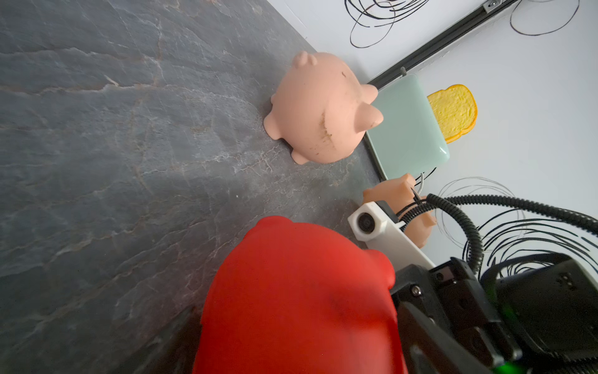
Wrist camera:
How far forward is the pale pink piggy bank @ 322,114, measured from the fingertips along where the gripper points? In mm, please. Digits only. 153
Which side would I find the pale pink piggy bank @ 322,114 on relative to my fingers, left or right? right
